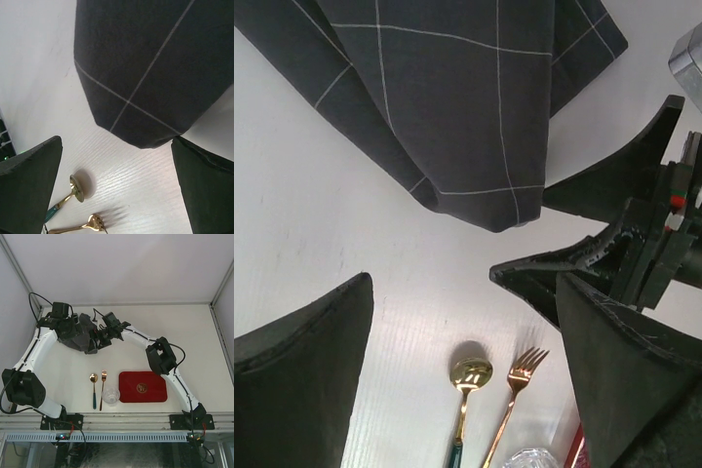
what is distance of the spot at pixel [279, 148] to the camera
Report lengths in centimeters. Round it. 28
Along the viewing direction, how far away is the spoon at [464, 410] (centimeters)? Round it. 37
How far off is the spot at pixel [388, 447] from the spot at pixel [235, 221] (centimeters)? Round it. 25
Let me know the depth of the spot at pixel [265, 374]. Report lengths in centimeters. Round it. 7
